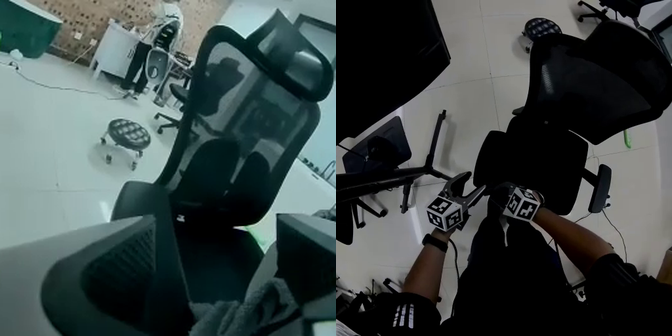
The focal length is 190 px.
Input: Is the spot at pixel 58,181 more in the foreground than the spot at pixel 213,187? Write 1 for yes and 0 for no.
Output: 0
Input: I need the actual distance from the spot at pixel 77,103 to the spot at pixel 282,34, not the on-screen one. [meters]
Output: It's about 2.022 m.
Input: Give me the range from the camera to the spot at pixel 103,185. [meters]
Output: It's roughly 1.309 m from the lens.
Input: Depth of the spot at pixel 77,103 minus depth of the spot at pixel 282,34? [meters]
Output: The spot at pixel 77,103 sits 1.539 m further back.
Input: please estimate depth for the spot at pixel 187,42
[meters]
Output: Estimated at 3.236 m.
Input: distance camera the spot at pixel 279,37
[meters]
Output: I'd estimate 0.390 m.
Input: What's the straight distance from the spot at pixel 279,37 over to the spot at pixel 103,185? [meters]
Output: Close to 1.271 m.
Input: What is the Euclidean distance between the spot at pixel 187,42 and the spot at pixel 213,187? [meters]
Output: Somewhere around 3.653 m.
